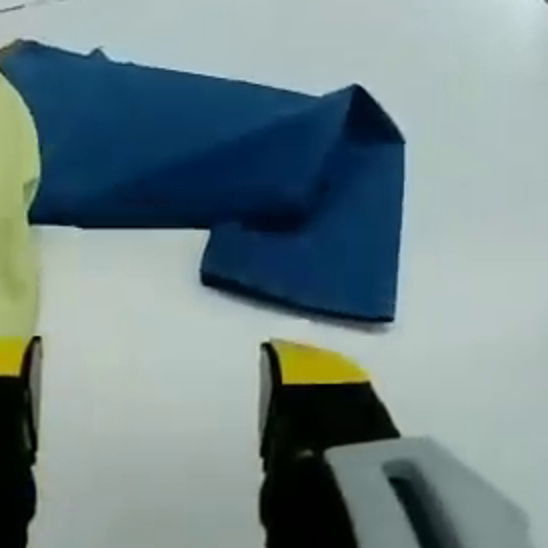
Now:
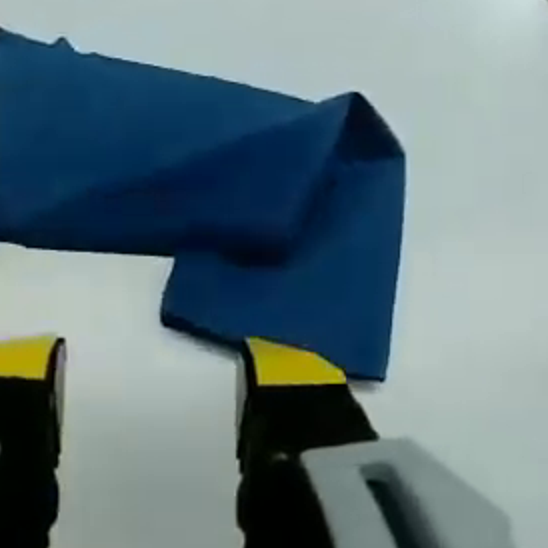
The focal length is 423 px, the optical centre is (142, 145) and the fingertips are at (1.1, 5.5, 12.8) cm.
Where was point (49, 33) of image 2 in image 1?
[84, 45]
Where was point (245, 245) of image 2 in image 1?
[268, 215]
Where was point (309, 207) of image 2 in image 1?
[321, 184]
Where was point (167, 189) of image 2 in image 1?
[200, 172]
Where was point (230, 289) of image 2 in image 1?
[258, 252]
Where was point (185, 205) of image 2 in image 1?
[216, 184]
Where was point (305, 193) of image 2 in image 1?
[316, 172]
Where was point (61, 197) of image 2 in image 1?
[107, 184]
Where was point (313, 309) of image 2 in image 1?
[328, 267]
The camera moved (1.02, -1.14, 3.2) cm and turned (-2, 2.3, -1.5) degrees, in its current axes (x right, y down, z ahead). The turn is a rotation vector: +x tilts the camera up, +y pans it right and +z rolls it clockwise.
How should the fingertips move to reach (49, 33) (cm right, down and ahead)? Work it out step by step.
Same point in image 1: (84, 45)
Lens distortion: too large to triangulate
Depth: about 32.8 cm
Right of the camera: about -7.6 cm
Down from the camera: about -9.2 cm
From the fingertips = (right, down, depth) - fingertips = (-7.6, -9.2, 32.8) - (1.1, 5.5, 12.8) = (-8.7, -14.7, 20.0) cm
Between the fingers? no
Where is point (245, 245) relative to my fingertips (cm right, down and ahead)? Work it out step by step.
Same point in image 1: (268, 215)
Lens distortion: small
With the camera's turn undone = (268, 215) rotated by (2, -2.3, 1.5) degrees = (247, 202)
Parallax in y = 202 - 245 = -43 px
Pixels from centre = 202 - 145 = 57 px
Depth = (focal length * move down - pixels from centre * move ahead) / parallax = (423 * (-1.14) - 57 * 3.2) / (-43) = (-482.22 - 182.4) / (-43) = -664.62 / (-43) = 15.5 cm
Right of the camera: about 3.9 cm
Down from the camera: about 3.8 cm
From the fingertips = (right, down, depth) - fingertips = (3.9, 3.8, 15.5) - (1.1, 5.5, 12.8) = (2.8, -1.7, 2.7) cm
Between the fingers? no
